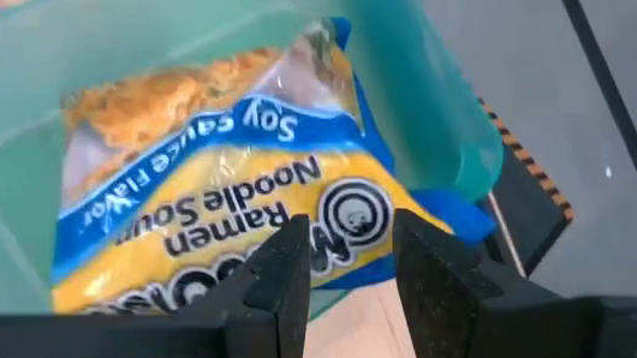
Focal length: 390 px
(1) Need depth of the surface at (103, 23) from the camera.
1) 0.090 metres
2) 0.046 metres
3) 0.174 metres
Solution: 3) 0.174 metres
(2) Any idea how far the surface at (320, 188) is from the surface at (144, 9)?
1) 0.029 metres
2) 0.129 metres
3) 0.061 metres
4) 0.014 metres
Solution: 2) 0.129 metres
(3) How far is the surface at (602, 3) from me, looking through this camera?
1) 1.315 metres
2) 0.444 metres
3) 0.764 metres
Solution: 1) 1.315 metres
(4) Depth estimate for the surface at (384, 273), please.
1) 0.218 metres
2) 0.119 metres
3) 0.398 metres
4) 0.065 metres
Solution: 2) 0.119 metres
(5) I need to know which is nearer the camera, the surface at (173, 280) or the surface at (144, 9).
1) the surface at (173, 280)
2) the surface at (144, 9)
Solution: 1) the surface at (173, 280)
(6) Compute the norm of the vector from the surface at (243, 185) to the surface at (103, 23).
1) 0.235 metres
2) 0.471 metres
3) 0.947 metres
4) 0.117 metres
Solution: 4) 0.117 metres
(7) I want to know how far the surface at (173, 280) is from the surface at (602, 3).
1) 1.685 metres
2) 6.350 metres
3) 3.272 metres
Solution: 1) 1.685 metres
